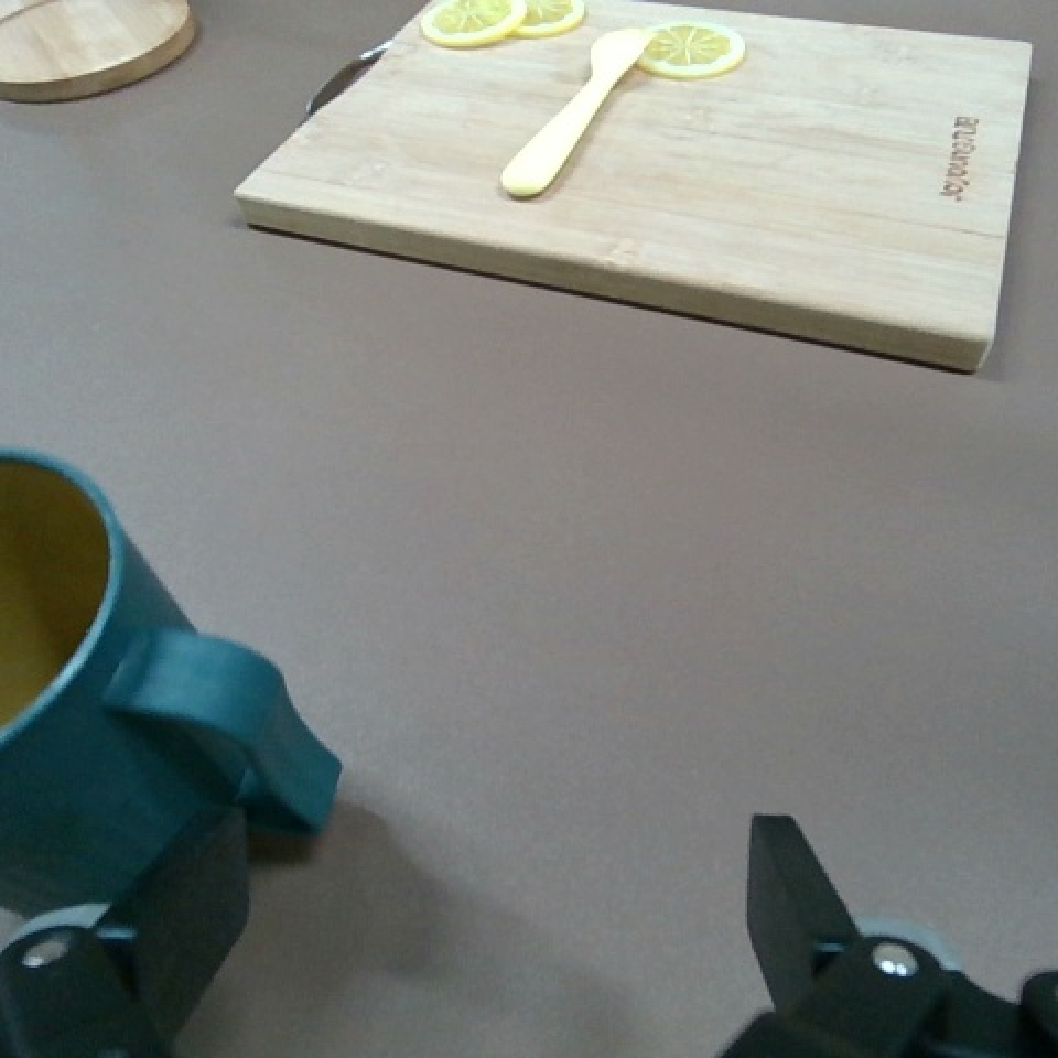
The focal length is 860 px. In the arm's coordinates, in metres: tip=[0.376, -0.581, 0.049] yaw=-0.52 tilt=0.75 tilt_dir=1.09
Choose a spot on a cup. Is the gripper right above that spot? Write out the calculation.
Cup: at (45, 721)
Spot straight below the gripper: (524, 934)
Gap right in the image ~ -0.075 m
Gap up in the image ~ 0.015 m
Image right, in the arm's axes = (cos(yaw), sin(yaw)) = (cos(-0.52), sin(-0.52)) = (0.868, -0.497)
Image up, in the arm's axes = (-sin(yaw), cos(yaw)) = (0.497, 0.868)
Move = gap right * image right + gap up * image up = -0.075 * (0.868, -0.497) + 0.015 * (0.497, 0.868) = (-0.058, 0.050) m
Target = tip + move = (0.376, -0.581) + (-0.058, 0.050) = (0.318, -0.531) m
Length of the move = sqrt((-0.058)**2 + 0.050**2) = 0.077 m
Lined up (within 0.02 m)? 0.077 >= 0.02, so no
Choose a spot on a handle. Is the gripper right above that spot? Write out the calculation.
Handle: at (210, 684)
Spot straight below the gripper: (524, 934)
Gap right in the image ~ -0.053 m
Gap up in the image ~ 0.027 m
Image right, in the arm's axes = (cos(yaw), sin(yaw)) = (cos(-0.52), sin(-0.52)) = (0.868, -0.497)
Image up, in the arm's axes = (-sin(yaw), cos(yaw)) = (0.497, 0.868)
Move = gap right * image right + gap up * image up = -0.053 * (0.868, -0.497) + 0.027 * (0.497, 0.868) = (-0.033, 0.050) m
Target = tip + move = (0.376, -0.581) + (-0.033, 0.050) = (0.343, -0.531) m
Length of the move = sqrt((-0.033)**2 + 0.050**2) = 0.060 m
Lined up (within 0.02 m)? 0.060 >= 0.02, so no
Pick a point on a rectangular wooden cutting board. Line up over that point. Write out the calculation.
Rectangular wooden cutting board: at (814, 192)
Spot straight below the gripper: (524, 934)
Gap right in the image ~ 0.125 m
Gap up in the image ~ 0.287 m
Image right, in the arm's axes = (cos(yaw), sin(yaw)) = (cos(-0.52), sin(-0.52)) = (0.868, -0.497)
Image up, in the arm's axes = (-sin(yaw), cos(yaw)) = (0.497, 0.868)
Move = gap right * image right + gap up * image up = 0.125 * (0.868, -0.497) + 0.287 * (0.497, 0.868) = (0.251, 0.187) m
Target = tip + move = (0.376, -0.581) + (0.251, 0.187) = (0.627, -0.394) m
Length of the move = sqrt(0.251**2 + 0.187**2) = 0.313 m
Lined up to begin with (within 0.02 m)? 0.313 >= 0.02, so no
